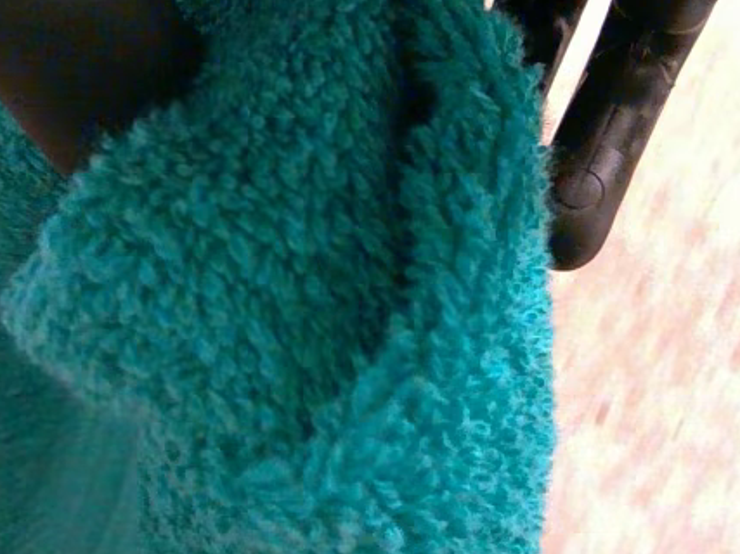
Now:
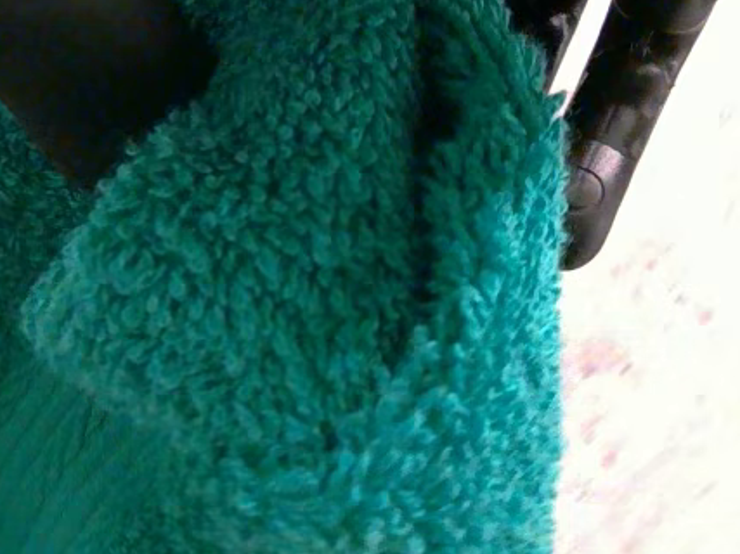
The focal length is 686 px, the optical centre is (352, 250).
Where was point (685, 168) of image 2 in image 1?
out of view
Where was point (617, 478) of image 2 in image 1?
out of view
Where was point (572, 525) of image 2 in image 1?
out of view
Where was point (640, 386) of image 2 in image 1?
out of view
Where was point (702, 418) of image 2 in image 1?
out of view
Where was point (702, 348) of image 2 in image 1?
out of view
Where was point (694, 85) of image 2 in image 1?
out of view
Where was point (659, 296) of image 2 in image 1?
out of view
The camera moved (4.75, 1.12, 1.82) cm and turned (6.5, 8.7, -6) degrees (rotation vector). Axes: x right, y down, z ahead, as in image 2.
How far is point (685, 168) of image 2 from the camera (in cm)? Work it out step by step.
Same point in image 1: out of view, so can't triangulate
Estimated depth ≈ 57.2 cm
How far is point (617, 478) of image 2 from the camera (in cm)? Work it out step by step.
Same point in image 1: out of view, so can't triangulate
Estimated depth ≈ 49.9 cm
